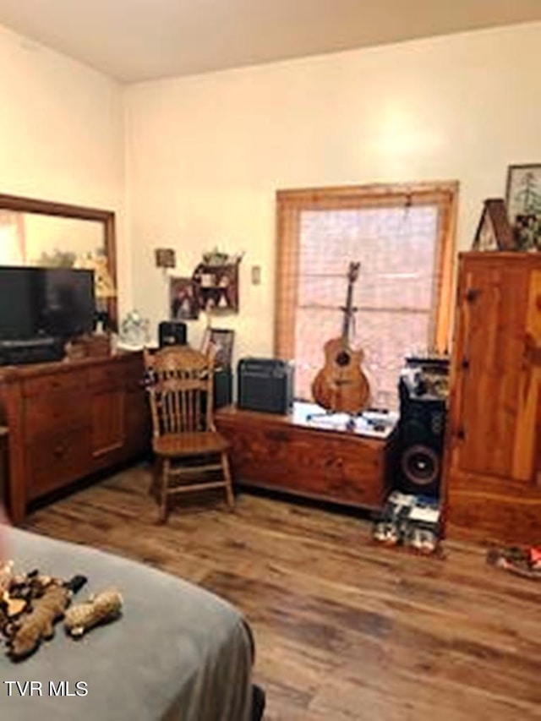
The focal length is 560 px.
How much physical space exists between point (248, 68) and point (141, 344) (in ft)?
6.46

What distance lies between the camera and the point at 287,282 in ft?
12.3

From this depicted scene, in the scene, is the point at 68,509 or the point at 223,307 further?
the point at 223,307

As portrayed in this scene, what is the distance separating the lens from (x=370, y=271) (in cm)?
354

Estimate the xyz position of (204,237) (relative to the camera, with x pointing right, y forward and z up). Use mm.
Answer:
(-468, 3957, 871)

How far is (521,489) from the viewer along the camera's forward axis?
275 centimetres

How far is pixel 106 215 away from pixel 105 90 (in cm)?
84

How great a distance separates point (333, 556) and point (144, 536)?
981 mm

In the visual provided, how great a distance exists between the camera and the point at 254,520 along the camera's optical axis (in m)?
3.13

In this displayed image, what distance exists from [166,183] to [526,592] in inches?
132

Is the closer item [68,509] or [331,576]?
[331,576]

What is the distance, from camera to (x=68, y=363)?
10.6ft

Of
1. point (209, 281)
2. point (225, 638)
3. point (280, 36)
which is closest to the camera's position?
point (225, 638)

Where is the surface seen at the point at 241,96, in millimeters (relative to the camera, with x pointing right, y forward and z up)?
(-191, 3682, 1731)

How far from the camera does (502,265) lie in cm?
264

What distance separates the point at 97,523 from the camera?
307 cm

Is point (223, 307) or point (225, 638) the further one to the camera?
point (223, 307)

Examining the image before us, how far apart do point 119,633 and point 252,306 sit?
9.43 ft

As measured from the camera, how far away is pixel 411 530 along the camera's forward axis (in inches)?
115

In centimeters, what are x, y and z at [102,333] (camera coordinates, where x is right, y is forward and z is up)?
(-115, 383, 18)

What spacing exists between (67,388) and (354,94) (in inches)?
96.1

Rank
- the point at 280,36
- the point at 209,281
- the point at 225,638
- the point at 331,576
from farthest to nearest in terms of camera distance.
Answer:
the point at 209,281 → the point at 280,36 → the point at 331,576 → the point at 225,638

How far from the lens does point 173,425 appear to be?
3486 millimetres
